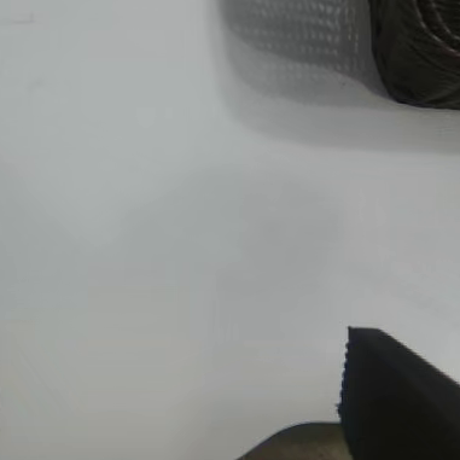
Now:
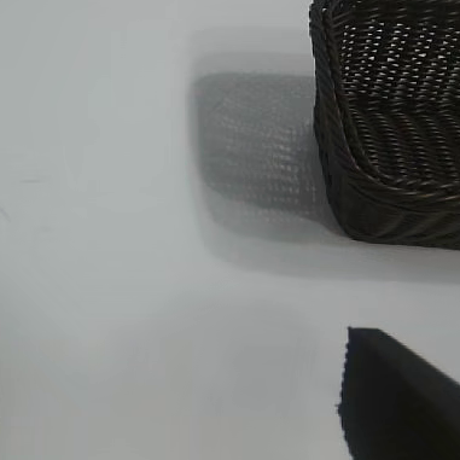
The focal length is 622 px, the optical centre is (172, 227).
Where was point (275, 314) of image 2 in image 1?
[302, 191]
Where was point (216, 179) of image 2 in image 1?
[242, 22]
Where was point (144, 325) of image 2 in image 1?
[155, 201]
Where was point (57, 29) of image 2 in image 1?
out of view
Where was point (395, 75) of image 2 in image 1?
out of view
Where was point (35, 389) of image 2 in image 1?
[37, 272]
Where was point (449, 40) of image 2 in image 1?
out of view
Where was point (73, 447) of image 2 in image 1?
[79, 334]
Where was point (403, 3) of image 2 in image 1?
out of view
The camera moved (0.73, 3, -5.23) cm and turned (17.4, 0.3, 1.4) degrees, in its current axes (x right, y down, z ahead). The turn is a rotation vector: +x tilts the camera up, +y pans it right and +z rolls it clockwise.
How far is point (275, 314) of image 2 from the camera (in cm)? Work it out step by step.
Same point in image 1: (302, 191)
Lens distortion: small
With the camera's turn undone = (302, 191) rotated by (-17.4, -0.3, -1.4) degrees = (304, 380)
Parallax in y = 380 - 314 = 66 px
Pixels from centre = 380 - 227 = 153 px
Depth = (focal length · move down - pixels from centre · move ahead) / parallax = (622 · 3 - 153 · (-5.23)) / 66 = (1866 - (-800.19)) / 66 = 2666.19 / 66 = 40.4 cm
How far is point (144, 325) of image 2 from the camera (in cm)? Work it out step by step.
Same point in image 1: (155, 201)
Lens distortion: small
With the camera's turn undone = (155, 201) rotated by (-17.4, -0.3, -1.4) degrees = (153, 394)
Parallax in y = 394 - 325 = 69 px
Pixels from centre = 394 - 227 = 167 px
Depth = (focal length · move down - pixels from centre · move ahead) / parallax = (622 · 3 - 167 · (-5.23)) / 69 = (1866 - (-873.41)) / 69 = 2739.41 / 69 = 39.7 cm
